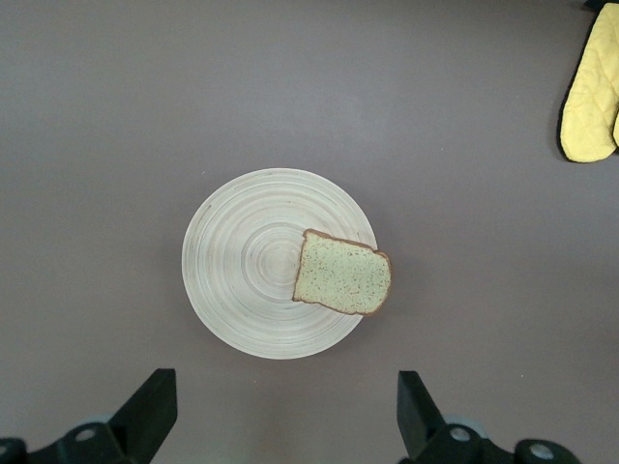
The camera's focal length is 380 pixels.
In the end effector frame, the vertical misalignment between the approach axis and the plate located at (244, 237) is 23mm up.
From the hand's current position, the bread located at (344, 275) is to the right.
Relative to the end effector, the plate located at (244, 237) falls on the left.
Projected onto the approach axis, the distance from the fingertips to the plate located at (244, 237) comes to 427mm.
Measured along the approach axis, the fingertips are short of the bread located at (344, 275) by 398mm.
